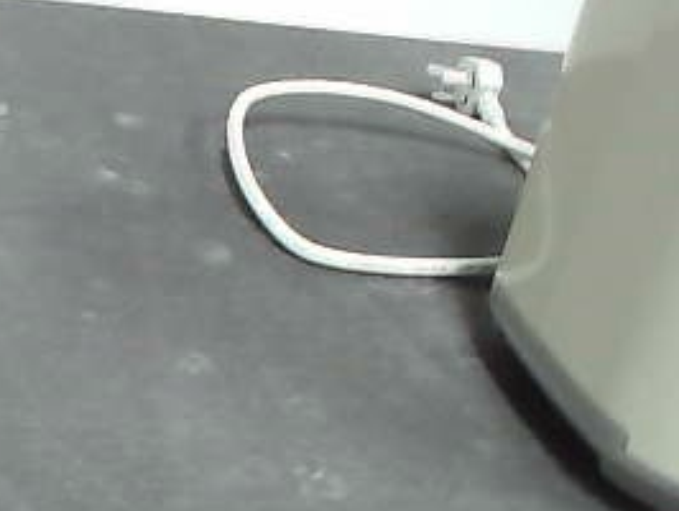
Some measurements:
**Question:** Is the surface at (16, 238) further back in the scene than the surface at (593, 261)? Write 1 for yes and 0 for no.
**Answer:** 1

**Question:** Looking at this photo, what's the depth of the surface at (151, 435)? Measure in centimeters.
**Answer:** About 36.2 centimeters.

**Question:** distance from camera to the surface at (373, 144)? Measure in centimeters.
**Answer:** Around 63.7 centimeters.

